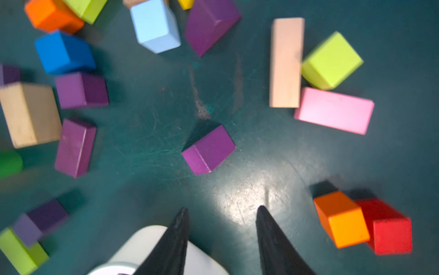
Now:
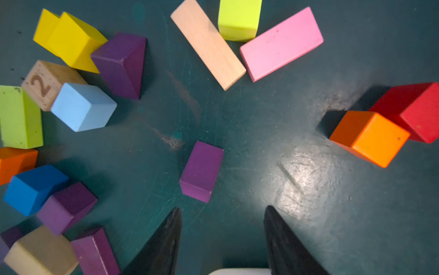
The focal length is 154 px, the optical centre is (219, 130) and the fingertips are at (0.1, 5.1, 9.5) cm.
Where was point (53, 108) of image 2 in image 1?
[134, 8]
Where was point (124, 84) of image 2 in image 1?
[201, 38]
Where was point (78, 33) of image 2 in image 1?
out of view
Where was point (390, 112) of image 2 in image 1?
[367, 215]
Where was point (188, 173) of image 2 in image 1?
[202, 144]
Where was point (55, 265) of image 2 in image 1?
[39, 127]
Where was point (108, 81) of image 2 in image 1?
[189, 24]
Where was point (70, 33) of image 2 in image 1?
out of view
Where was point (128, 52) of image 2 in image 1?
[225, 18]
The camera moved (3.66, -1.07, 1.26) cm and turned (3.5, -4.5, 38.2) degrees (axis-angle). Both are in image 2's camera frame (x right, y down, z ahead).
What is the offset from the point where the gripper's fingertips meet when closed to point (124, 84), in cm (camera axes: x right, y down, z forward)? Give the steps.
Match in image 1: (201, 38)
Lens distortion: small, but non-square pixels can throw off triangulation
Depth by eye ≈ 14.5 cm
Right of the camera ≈ -8.9 cm
Down from the camera ≈ -4.0 cm
Offset = (right, down, depth) − fingertips = (-8.9, -4.0, 14.5) − (0.1, 5.1, 9.5) = (-9.0, -9.1, 5.0) cm
Is that point where the fingertips would close? no
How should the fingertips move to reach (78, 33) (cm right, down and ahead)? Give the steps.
Match in image 1: out of view, so can't triangulate
Depth by eye ≈ 12.7 cm
Right of the camera ≈ -11.7 cm
Down from the camera ≈ -7.5 cm
Offset = (right, down, depth) − fingertips = (-11.7, -7.5, 12.7) − (0.1, 5.1, 9.5) = (-11.8, -12.6, 3.2) cm
Is that point where the fingertips would close? no
